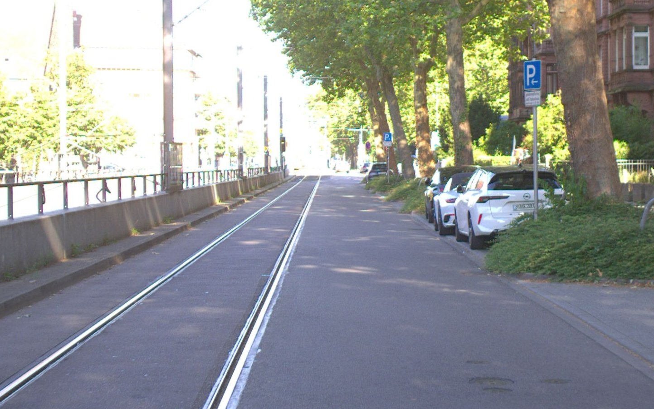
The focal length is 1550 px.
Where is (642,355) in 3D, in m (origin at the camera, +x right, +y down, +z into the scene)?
(2.50, 1.19, 12.27)

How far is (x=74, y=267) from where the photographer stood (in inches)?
765

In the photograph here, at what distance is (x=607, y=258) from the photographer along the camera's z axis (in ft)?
62.9

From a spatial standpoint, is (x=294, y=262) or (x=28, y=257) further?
(x=294, y=262)

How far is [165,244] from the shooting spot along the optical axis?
90.7ft

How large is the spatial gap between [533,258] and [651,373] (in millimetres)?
9460

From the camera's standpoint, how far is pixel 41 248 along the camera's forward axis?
19.3 meters

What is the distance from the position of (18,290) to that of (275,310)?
2.75 meters

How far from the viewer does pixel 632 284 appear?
18.3m

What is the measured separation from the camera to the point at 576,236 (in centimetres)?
1965

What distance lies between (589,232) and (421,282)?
2712mm

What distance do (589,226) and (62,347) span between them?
9.52m

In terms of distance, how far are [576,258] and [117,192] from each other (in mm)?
10066

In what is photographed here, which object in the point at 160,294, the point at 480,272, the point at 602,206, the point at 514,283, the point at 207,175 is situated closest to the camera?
the point at 160,294

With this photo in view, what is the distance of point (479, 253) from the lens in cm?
2567

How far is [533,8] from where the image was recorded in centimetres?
5921

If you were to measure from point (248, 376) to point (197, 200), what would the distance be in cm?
2937

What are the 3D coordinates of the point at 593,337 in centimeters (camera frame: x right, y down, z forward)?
(231, 114, 1349)

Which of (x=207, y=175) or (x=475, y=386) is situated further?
(x=207, y=175)

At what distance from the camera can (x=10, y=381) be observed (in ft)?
35.1

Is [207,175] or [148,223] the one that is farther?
[207,175]

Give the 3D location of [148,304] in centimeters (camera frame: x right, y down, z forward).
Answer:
(-187, 104, 1629)

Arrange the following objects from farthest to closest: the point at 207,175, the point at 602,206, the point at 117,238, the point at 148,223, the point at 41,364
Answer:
the point at 207,175 → the point at 148,223 → the point at 117,238 → the point at 602,206 → the point at 41,364
